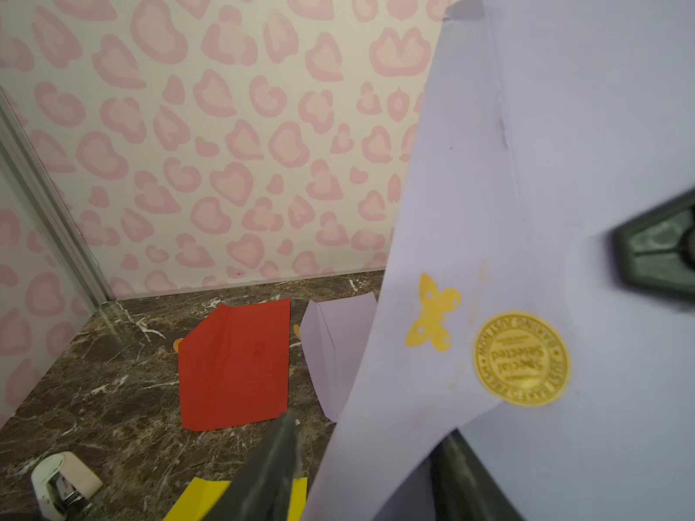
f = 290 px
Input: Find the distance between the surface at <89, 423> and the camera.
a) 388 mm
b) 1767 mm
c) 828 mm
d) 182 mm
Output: a
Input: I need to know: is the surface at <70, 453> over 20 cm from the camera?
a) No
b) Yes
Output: b
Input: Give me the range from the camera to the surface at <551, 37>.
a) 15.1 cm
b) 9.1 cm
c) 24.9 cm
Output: b
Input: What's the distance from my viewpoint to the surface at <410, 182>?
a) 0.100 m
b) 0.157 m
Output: a
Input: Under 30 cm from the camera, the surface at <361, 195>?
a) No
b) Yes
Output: a
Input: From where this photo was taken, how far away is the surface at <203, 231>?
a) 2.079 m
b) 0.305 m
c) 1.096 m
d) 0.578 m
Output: d
